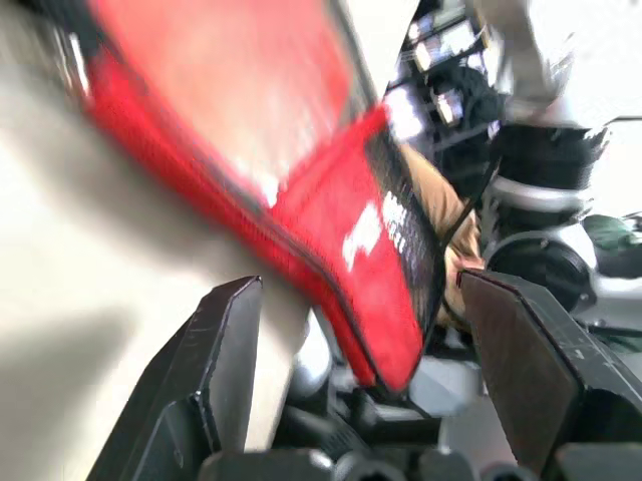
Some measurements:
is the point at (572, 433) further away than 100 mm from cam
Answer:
Nope.
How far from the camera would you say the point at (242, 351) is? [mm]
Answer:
Approximately 84 mm.
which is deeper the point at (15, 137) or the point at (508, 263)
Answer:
The point at (508, 263) is the more distant one.
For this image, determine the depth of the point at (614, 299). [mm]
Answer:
Somewhere near 223 mm.
